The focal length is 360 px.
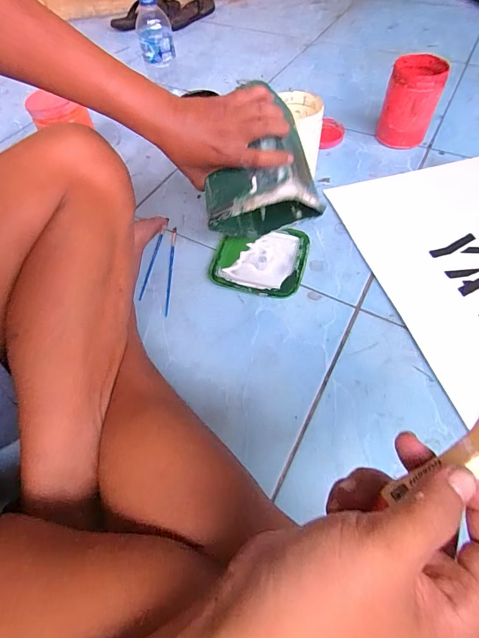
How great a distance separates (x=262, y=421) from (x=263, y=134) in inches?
12.32

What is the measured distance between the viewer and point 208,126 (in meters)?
0.35

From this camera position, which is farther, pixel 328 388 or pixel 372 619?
pixel 328 388

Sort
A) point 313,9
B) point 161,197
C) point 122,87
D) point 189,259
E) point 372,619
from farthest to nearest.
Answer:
point 313,9 → point 161,197 → point 189,259 → point 122,87 → point 372,619

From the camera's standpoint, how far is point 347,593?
0.474 ft

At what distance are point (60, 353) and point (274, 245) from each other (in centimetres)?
32.2

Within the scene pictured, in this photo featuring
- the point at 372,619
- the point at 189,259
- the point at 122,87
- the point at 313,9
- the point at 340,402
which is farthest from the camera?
the point at 313,9

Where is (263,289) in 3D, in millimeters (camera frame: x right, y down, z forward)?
(32, -44, 492)

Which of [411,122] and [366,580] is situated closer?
[366,580]

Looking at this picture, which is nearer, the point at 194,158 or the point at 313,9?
the point at 194,158

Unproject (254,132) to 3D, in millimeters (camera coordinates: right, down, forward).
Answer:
(16, -197, 353)

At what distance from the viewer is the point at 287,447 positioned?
1.301 ft

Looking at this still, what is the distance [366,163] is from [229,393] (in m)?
0.48

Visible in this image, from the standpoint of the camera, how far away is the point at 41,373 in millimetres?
332

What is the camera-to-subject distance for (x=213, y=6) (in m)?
1.06

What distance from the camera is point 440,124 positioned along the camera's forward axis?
659mm

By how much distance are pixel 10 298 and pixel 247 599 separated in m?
0.31

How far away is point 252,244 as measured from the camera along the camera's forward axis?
53.7 centimetres

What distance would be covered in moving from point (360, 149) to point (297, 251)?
28.7cm

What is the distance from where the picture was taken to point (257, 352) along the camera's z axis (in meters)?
0.46

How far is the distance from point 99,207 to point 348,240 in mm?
359

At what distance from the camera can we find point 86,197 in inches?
14.00

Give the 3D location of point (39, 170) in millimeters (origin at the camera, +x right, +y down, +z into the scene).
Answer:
(-201, -150, 340)
